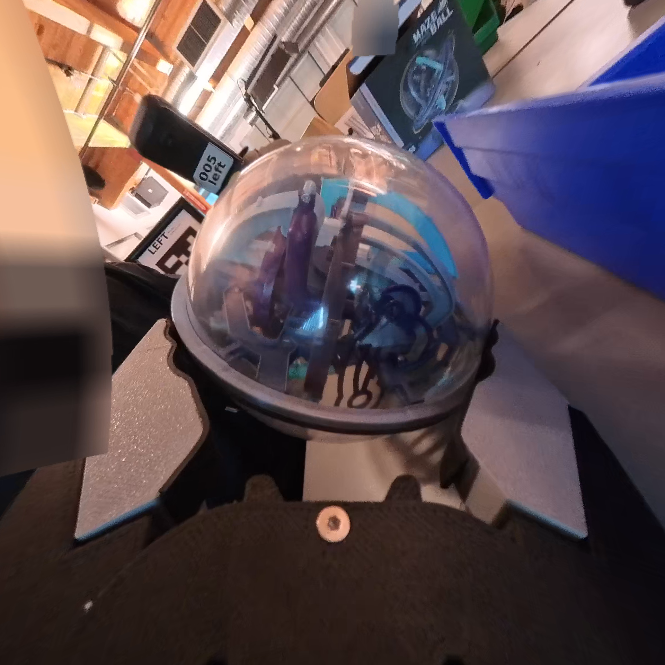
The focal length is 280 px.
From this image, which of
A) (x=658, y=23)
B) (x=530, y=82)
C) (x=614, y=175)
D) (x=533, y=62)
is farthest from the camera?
(x=533, y=62)

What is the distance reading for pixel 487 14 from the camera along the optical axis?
0.720 m

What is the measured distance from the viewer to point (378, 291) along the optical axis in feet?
0.321

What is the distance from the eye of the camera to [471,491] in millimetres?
65

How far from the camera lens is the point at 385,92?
1.535 ft

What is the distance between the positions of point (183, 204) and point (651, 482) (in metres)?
0.980

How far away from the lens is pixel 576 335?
0.450 ft

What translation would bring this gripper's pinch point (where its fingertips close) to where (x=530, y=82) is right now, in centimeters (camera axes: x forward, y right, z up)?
(23.9, 27.8, 33.7)

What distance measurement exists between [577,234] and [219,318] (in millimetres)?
174

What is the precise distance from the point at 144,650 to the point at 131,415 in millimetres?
51

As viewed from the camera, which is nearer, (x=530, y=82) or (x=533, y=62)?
(x=530, y=82)

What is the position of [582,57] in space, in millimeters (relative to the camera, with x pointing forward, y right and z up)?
(325, 291, 320)

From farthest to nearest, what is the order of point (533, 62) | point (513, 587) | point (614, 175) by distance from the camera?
point (533, 62)
point (614, 175)
point (513, 587)

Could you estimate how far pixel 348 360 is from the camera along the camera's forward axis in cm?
9.6

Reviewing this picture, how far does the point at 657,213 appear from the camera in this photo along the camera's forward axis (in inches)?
3.17

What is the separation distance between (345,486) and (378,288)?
14.1 centimetres

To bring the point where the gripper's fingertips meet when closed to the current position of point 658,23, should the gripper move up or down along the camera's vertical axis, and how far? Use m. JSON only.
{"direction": "up", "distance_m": 0.167}

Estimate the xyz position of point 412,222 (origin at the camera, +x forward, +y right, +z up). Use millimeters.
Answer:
(102, 29, 40)

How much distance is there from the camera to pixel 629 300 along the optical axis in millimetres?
130

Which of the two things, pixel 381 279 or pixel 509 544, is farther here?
pixel 381 279

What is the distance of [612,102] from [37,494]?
0.495 ft

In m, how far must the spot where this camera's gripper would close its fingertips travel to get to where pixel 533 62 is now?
0.584

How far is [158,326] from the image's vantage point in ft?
0.369

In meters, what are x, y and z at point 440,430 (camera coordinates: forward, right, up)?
(0.158, 0.061, -0.055)

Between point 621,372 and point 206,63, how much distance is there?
5116 mm

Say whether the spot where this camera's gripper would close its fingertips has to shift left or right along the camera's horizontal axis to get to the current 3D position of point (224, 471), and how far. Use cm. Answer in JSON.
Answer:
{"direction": "left", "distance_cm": 12.0}

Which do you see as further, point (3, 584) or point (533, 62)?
point (533, 62)
